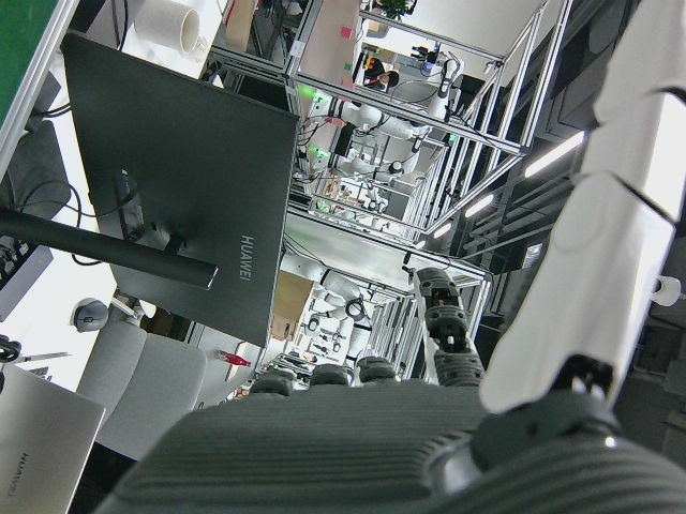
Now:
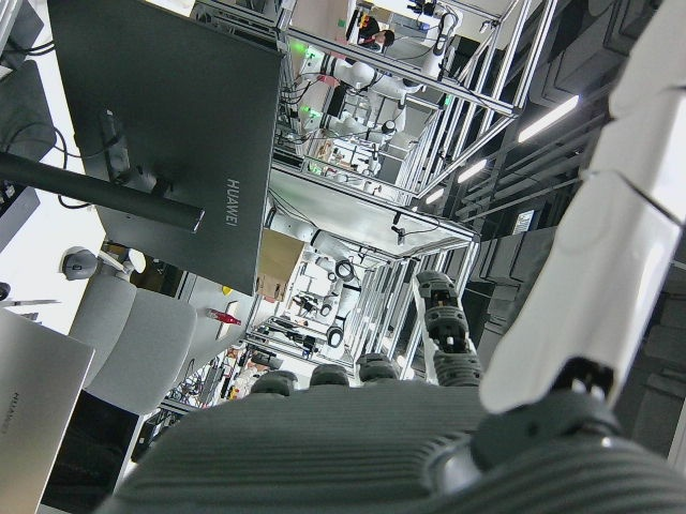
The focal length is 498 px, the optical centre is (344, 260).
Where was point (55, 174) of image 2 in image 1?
[69, 233]
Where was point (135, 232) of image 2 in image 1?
[148, 288]
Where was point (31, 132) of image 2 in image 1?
[46, 190]
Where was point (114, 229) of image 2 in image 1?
[127, 285]
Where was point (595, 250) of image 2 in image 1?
on the gripper
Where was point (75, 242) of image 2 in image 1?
[87, 294]
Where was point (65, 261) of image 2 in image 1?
[77, 314]
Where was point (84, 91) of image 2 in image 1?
[99, 151]
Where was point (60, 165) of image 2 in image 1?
[74, 224]
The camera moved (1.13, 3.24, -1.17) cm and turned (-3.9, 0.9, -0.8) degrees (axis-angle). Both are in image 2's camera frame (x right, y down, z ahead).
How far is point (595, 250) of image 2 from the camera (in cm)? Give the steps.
In image 1: it moves with the camera, so can't triangulate
Depth by eye ≈ 7.7 cm
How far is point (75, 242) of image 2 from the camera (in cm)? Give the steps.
In image 1: (87, 294)
Lens distortion: small
Corrected for the turn = (87, 294) rotated by (3.9, -0.9, 0.8) degrees = (77, 257)
Disparity in y = 257 - 242 = 15 px
Pixels from centre = 257 - 260 = -3 px
Depth = (focal length · move down - pixels from centre · move ahead) / disparity = (498 · 3.24 - (-3) · (-1.17)) / 15 = (1613.52 - 3.51) / 15 = 1610.01 / 15 = 107.3 cm
